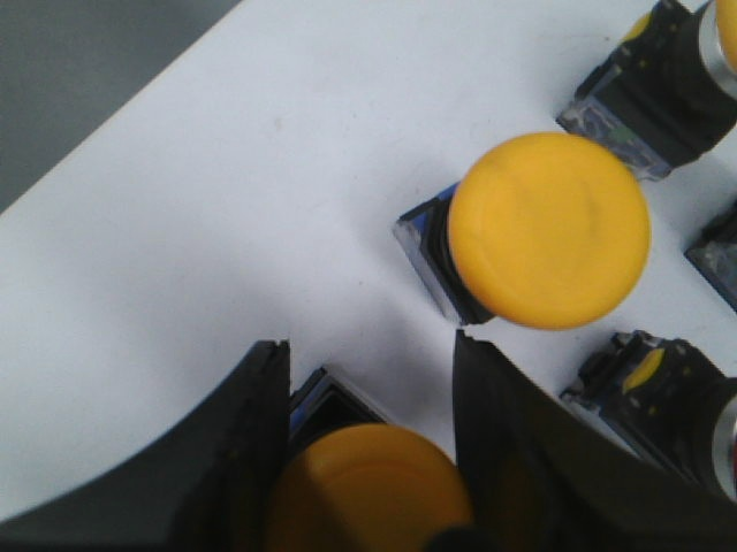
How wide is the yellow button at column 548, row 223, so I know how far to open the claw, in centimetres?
about 3.7 cm

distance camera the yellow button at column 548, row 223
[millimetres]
about 105 mm

